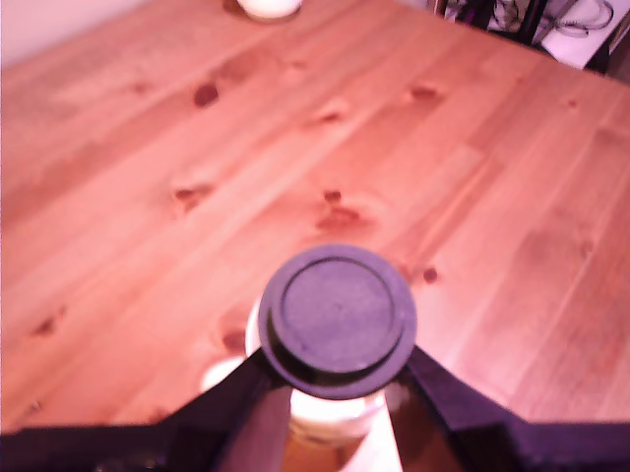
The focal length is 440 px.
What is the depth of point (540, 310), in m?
0.323
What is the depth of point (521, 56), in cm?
52.8
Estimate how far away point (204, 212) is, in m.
0.381
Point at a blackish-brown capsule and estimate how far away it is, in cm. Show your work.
Pixel: (338, 316)
Edges: (258, 322), (416, 322)
Span in the image = 416 - 258 = 158 px
Physical span ≈ 3.5 cm
Distance = focal length * physical span / span in the image = 440 * 3.5 / 158 = 9.7 cm
